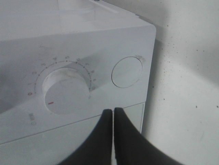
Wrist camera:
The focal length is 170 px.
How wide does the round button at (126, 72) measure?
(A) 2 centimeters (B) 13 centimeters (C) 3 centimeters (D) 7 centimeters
(C)
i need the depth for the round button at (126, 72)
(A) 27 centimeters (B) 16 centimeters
(B)
